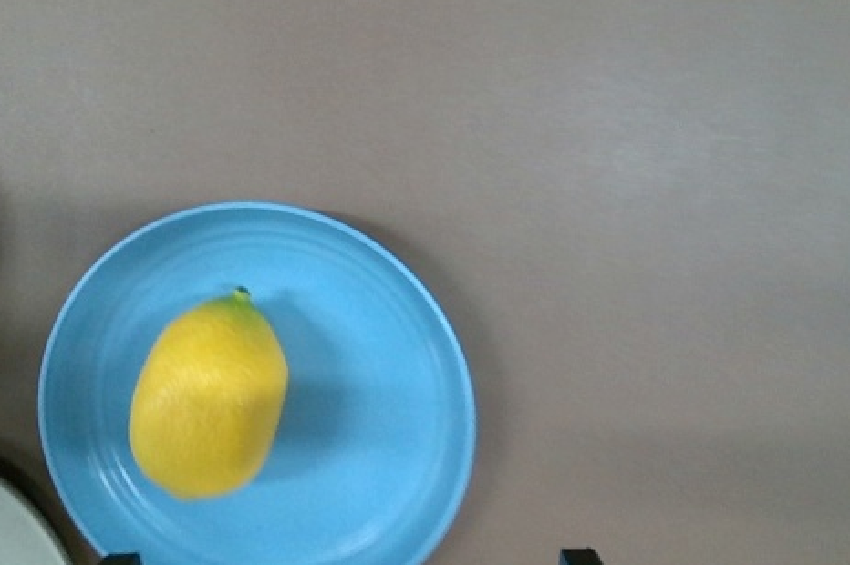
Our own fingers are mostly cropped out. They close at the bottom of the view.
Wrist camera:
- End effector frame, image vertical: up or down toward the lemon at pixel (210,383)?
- Up.
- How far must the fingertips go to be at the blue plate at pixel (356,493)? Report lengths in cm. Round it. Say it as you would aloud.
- Seventeen centimetres.
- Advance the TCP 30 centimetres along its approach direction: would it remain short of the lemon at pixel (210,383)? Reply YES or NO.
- NO.
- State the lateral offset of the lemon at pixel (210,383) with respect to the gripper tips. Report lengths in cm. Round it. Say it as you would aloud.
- Left six centimetres.
